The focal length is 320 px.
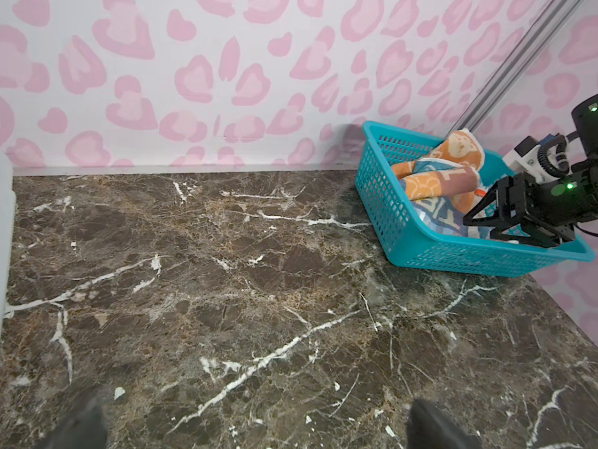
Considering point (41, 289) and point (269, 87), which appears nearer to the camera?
point (41, 289)

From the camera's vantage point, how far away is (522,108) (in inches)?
29.09

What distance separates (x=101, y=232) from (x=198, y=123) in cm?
21.9

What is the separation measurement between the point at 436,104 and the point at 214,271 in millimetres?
590

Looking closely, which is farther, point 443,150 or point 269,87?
point 443,150

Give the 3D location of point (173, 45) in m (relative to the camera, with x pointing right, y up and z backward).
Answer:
(-0.163, 0.214, -0.392)

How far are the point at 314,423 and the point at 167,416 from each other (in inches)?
5.84

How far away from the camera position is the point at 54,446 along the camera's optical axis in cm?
6.5

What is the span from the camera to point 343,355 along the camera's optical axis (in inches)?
15.43

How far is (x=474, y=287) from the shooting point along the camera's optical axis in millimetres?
582

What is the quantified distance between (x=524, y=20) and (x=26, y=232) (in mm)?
881

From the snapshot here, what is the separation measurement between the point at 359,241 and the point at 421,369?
0.641 ft

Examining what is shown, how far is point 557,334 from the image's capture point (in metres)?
0.588

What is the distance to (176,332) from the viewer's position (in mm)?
324

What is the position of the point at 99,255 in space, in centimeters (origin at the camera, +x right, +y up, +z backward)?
(-23.7, -3.4, -34.2)

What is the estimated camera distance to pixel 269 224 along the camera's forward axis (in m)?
0.486

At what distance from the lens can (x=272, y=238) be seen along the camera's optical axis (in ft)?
1.543

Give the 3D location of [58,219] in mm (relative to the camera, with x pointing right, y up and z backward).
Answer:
(-295, 6, -349)

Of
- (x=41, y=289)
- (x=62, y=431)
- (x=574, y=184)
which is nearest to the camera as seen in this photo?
(x=62, y=431)

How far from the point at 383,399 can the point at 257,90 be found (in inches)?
17.06

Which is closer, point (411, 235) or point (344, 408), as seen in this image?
point (344, 408)

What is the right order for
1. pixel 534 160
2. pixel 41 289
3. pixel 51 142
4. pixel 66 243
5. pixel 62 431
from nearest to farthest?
pixel 62 431 < pixel 41 289 < pixel 66 243 < pixel 51 142 < pixel 534 160

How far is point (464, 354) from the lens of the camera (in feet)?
1.555
